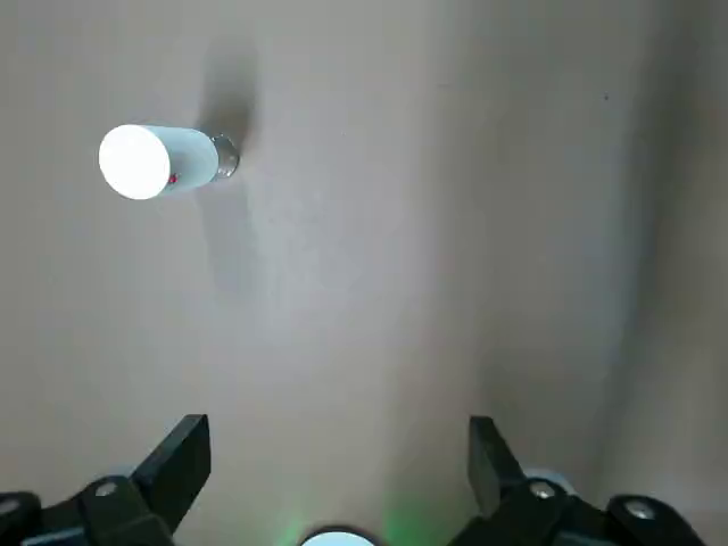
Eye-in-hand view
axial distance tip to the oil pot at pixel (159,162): 0.22 metres.
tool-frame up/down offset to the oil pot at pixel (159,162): 0.12 metres up.
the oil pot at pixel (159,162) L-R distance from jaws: 0.16 metres left.
